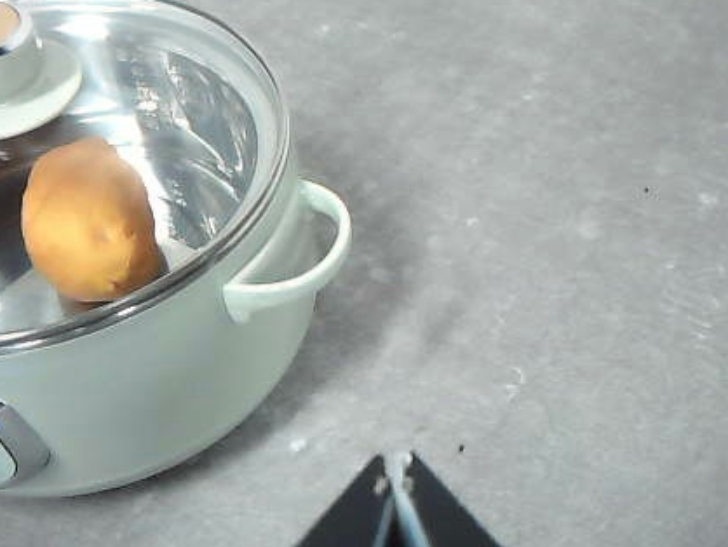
Which is at less depth: the surface at (x=298, y=465) or the surface at (x=457, y=35)? -> The surface at (x=298, y=465).
How far away from the viewer does the surface at (x=199, y=197) sit in centimetres? -> 46.3 cm.
Next: the surface at (x=131, y=274) or the surface at (x=707, y=140), which is closer to the camera? -> The surface at (x=131, y=274).
